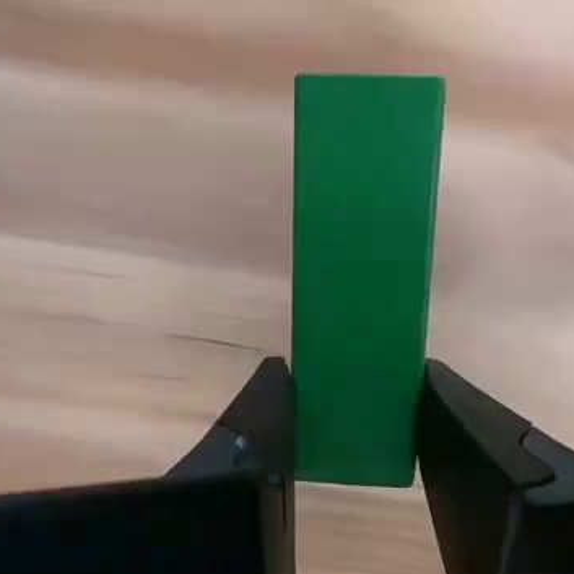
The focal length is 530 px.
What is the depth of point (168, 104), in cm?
14.1
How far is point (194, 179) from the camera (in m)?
0.14
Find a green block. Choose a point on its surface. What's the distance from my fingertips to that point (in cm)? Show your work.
Where the fingertips would meet: pixel (382, 383), depth ≈ 10.9 cm
Green block: pixel (369, 116), depth ≈ 8.5 cm
Forward = object depth − fingertip depth = 8.5 − 10.9 = -2.4 cm
Right of the fingertips ≈ -0.4 cm
Down from the fingertips ≈ -4.7 cm
Distance = √(forward² + right² + down²) = √((-2.4)² + (-0.4)² + (-4.7)²) = 5.3 cm
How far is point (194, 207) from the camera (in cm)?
14.5
